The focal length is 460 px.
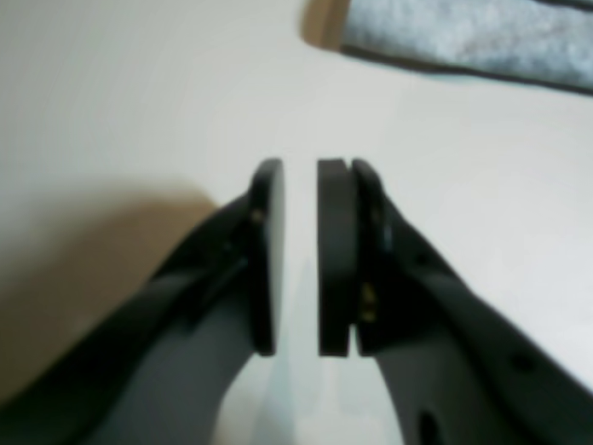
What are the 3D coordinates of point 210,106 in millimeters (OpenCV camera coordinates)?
(-32, -43, 174)

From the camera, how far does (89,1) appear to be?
187 millimetres

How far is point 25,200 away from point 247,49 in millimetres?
100

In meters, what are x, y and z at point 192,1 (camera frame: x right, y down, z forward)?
(-0.042, -0.088, 0.184)

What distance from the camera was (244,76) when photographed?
0.176m

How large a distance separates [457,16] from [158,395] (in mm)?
162

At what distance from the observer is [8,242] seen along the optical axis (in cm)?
17.0

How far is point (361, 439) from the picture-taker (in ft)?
0.487

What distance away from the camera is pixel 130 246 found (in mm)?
166

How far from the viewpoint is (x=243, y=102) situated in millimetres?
174

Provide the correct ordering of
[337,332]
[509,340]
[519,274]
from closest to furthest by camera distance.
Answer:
[509,340] < [337,332] < [519,274]

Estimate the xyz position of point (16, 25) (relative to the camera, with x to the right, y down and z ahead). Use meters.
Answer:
(-0.112, -0.079, 0.187)

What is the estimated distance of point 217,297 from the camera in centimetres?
7.9

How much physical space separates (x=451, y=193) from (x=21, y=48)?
0.175 metres

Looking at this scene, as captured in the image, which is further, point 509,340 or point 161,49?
point 161,49

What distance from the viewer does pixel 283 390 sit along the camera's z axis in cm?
15.3

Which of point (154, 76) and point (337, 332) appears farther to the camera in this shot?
point (154, 76)

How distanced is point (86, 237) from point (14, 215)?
0.029m

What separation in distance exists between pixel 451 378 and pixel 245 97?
0.134 meters

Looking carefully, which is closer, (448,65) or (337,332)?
(337,332)

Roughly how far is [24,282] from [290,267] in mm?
94

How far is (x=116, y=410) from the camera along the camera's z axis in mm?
55

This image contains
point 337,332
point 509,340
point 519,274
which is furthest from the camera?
point 519,274
